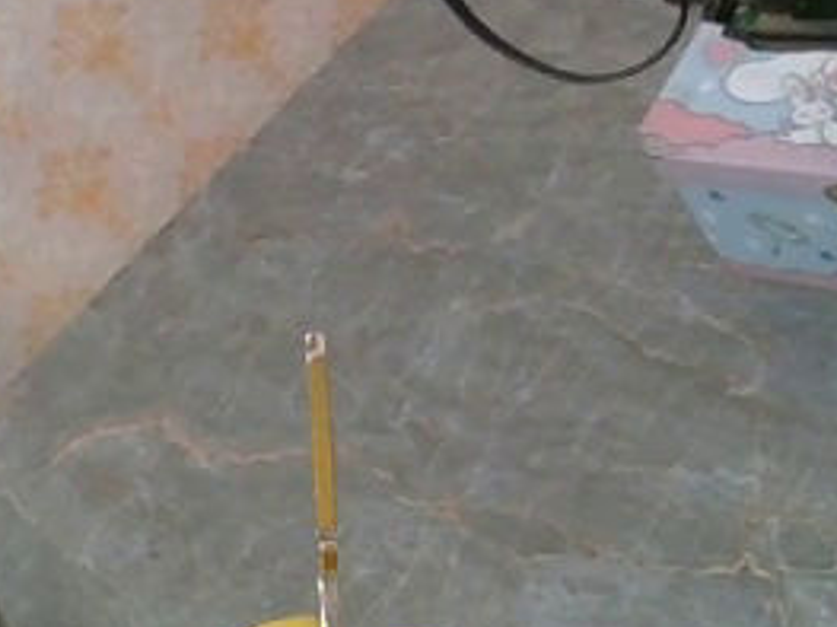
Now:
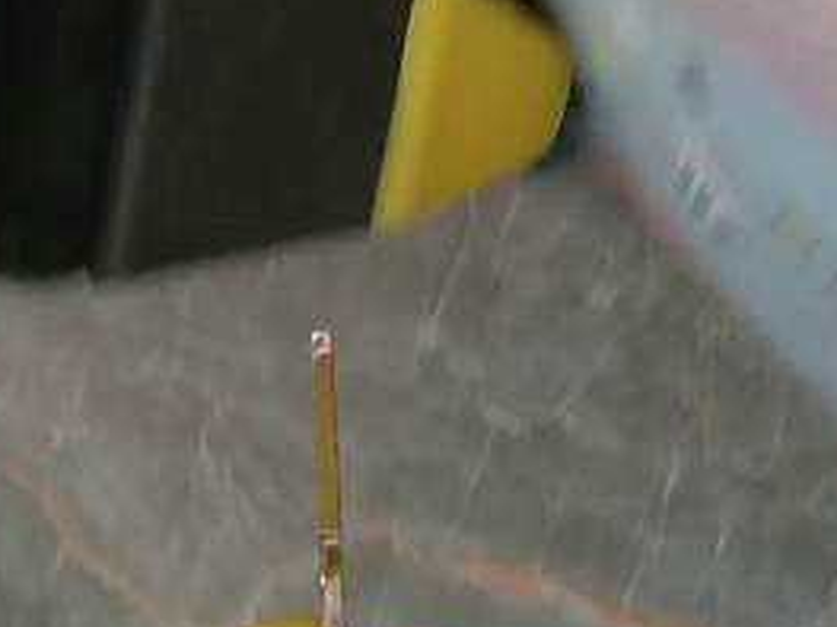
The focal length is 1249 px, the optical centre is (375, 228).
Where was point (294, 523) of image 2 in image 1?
out of view
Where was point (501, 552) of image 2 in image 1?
out of view
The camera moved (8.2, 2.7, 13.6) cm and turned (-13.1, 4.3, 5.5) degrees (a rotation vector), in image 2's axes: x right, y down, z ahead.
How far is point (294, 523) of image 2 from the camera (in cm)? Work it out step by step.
In image 1: out of view, so can't triangulate
Estimated depth: about 26.1 cm
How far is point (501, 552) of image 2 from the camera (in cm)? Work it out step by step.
In image 1: out of view, so can't triangulate
Estimated depth: about 23.3 cm
